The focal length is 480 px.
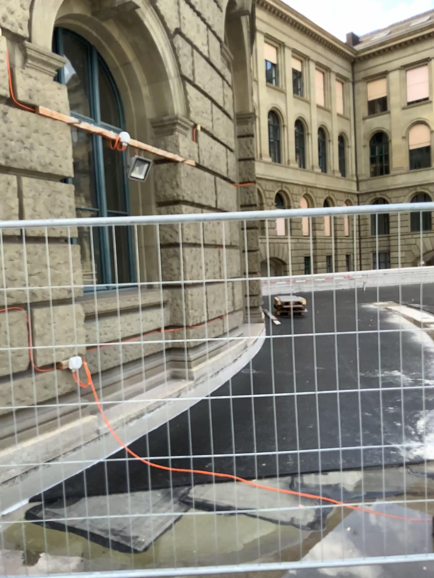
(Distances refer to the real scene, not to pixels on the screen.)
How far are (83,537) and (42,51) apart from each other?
359 cm

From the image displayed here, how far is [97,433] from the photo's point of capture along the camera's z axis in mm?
4039

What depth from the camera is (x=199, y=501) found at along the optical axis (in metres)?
3.40

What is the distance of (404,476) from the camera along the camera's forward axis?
3.48 m

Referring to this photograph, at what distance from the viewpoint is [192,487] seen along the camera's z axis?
361 cm

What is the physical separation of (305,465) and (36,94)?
3606 mm

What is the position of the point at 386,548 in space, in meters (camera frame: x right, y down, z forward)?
(1.00, 1.55, 2.81)

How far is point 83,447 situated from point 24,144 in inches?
96.6

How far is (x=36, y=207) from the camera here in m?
3.73

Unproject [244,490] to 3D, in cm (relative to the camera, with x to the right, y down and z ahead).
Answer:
(19, 149, 350)

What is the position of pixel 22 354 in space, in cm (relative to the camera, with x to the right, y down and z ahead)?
(-144, 50, 352)

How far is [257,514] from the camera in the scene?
3176mm

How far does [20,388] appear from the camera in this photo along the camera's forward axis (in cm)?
354

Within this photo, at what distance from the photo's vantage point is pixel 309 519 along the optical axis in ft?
10.1

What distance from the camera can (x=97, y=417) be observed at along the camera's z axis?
4.07m
